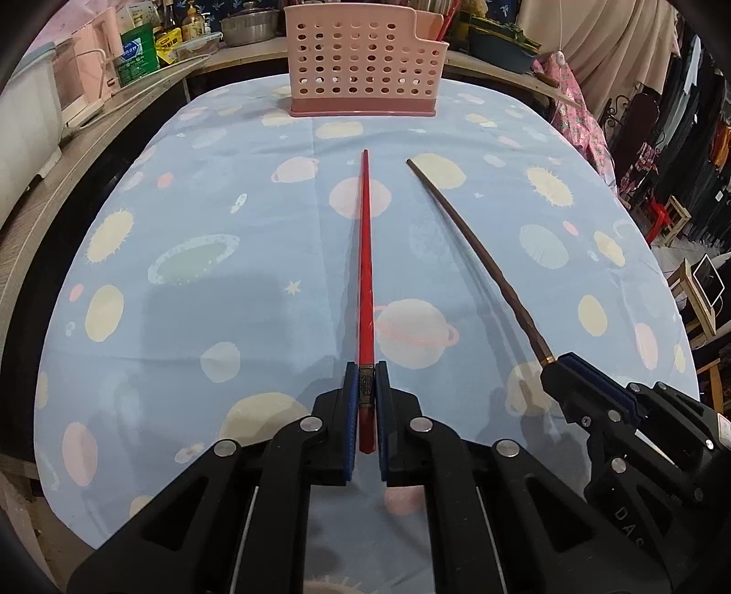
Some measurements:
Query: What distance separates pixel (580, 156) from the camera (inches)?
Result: 12.4 in
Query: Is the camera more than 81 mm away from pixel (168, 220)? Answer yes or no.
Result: Yes
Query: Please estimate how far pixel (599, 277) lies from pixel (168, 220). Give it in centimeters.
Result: 37.3 cm
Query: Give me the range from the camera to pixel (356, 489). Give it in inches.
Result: 4.3 in
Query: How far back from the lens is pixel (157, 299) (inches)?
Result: 5.9 in
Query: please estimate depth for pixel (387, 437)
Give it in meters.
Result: 0.075 m
